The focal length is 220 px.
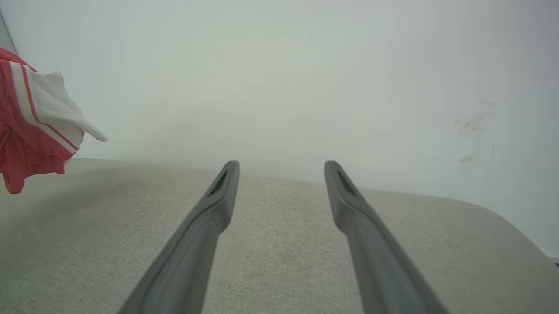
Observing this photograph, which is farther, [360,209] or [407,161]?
[407,161]

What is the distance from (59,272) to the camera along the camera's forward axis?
24.5 centimetres

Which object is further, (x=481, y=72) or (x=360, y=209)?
(x=481, y=72)

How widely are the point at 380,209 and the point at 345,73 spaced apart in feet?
1.060

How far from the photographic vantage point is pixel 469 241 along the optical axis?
1.020ft

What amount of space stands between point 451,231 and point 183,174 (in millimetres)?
524

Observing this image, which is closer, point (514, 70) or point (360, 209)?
point (360, 209)

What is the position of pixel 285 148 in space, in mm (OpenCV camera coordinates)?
(21, -18, 618)

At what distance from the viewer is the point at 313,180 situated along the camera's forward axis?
0.643 metres

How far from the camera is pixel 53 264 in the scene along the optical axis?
0.832 feet

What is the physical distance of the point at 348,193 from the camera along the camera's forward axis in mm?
84

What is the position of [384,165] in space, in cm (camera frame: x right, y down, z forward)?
(29.3, 2.9, 58.1)

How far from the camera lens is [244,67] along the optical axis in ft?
1.796

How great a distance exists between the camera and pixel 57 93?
0.291 m

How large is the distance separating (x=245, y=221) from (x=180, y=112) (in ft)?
1.485

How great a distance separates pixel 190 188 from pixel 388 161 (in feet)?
1.644

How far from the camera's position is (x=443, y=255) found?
0.285 meters

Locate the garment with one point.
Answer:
[34,126]
